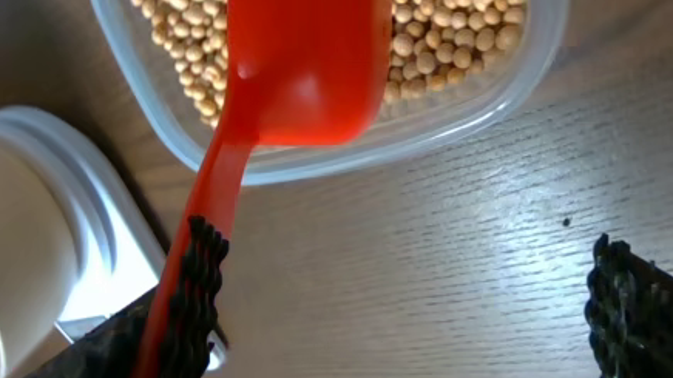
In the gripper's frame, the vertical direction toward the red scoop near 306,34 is up.
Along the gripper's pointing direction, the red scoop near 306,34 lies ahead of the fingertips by 5.4 centimeters.
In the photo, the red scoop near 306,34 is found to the left of the gripper.
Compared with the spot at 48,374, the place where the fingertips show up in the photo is higher.
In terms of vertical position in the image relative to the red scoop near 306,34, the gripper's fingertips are further down.
